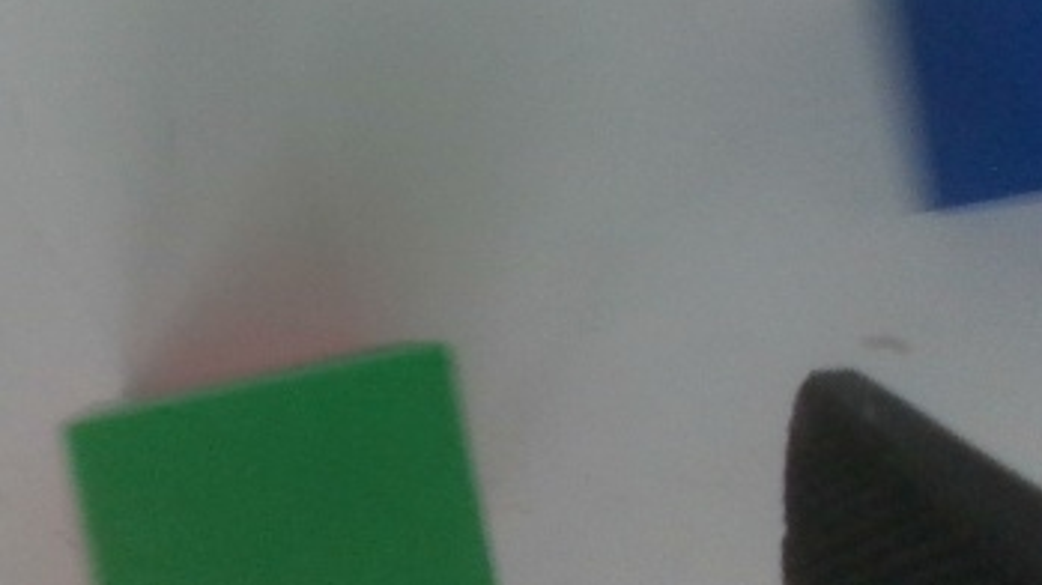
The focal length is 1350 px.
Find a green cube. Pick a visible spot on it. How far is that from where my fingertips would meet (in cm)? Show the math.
Where the fingertips would meet: at (385, 472), depth ≈ 11.9 cm
Green cube: at (279, 485), depth ≈ 18.4 cm
Forward = object depth - fingertip depth = 18.4 - 11.9 = 6.5 cm
Right of the fingertips ≈ -1.2 cm
Down from the fingertips ≈ 1.7 cm
Distance = √(forward² + right² + down²) = √(6.5² + (-1.2)² + 1.7²) = 6.8 cm
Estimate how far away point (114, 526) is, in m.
0.185
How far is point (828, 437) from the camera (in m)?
0.109
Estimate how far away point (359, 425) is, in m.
0.185
